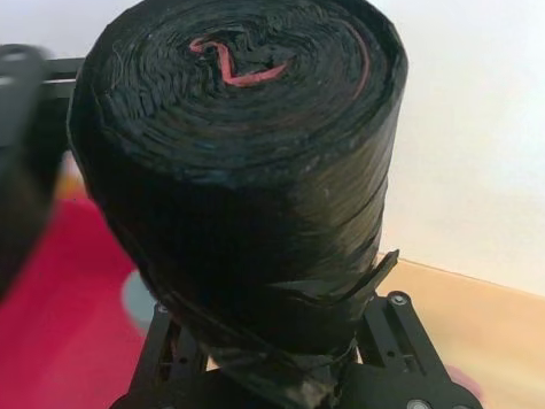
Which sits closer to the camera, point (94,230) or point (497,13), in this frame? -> point (497,13)
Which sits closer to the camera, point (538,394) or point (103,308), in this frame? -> point (538,394)
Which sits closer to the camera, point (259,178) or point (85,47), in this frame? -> point (259,178)
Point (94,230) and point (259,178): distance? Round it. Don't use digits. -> thirty-six centimetres
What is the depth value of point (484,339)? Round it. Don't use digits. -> thirty-three centimetres
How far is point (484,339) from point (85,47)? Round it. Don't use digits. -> thirty-four centimetres
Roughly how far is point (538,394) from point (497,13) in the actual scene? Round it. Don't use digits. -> twenty-seven centimetres
